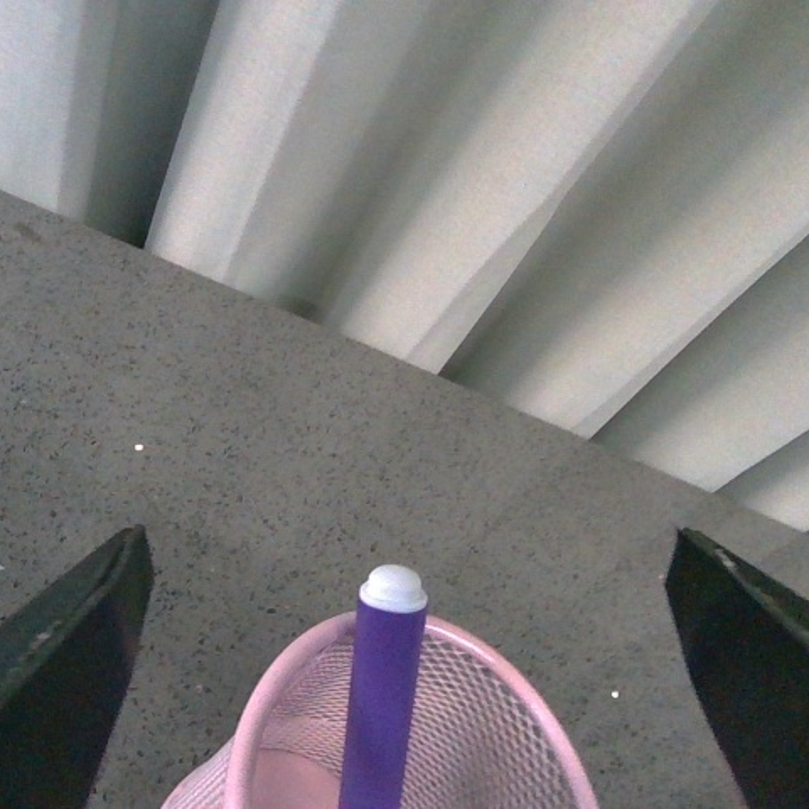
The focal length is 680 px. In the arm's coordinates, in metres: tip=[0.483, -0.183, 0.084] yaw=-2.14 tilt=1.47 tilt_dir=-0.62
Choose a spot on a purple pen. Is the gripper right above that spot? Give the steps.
Purple pen: pixel (390, 619)
Going straight down, the gripper lands at: (260, 730)
Offset right in the image ≈ 0.016 m
Offset up in the image ≈ 0.012 m
Image right, in the arm's axes = (cos(yaw), sin(yaw)) = (cos(-2.14), sin(-2.14)) = (-0.539, -0.842)
Image up, in the arm's axes = (-sin(yaw), cos(yaw)) = (0.842, -0.539)
Move = offset right * image right + offset up * image up = 0.016 * (-0.539, -0.842) + 0.012 * (0.842, -0.539) = (0.001, -0.020) m
New position = tip + move = (0.483, -0.183) + (0.001, -0.020) = (0.484, -0.203) m
Distance to move = sqrt(0.001^2 + (-0.020)^2) = 0.02002 m
Lined up (within 0.02 m)? 0.02002 >= 0.02, so no
